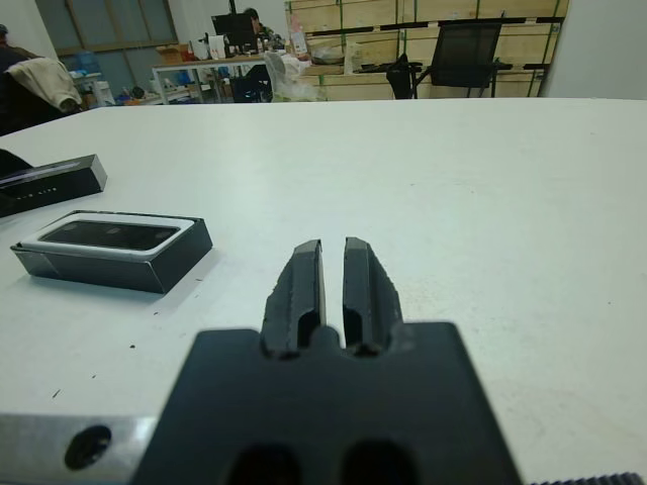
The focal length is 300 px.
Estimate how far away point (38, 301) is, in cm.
16.5
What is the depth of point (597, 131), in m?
0.356
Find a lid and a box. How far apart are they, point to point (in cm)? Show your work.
Lid: at (51, 181), depth ~ 26.9 cm
Box: at (112, 252), depth ~ 15.9 cm
Offset across the image ~ 15.7 cm
Depth offset = 26.9 - 15.9 = 11.0 cm
Distance = sqrt(offset across the image**2 + depth offset**2) = sqrt(15.7**2 + 11.0**2) = 19.2 cm
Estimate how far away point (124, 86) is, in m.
3.777
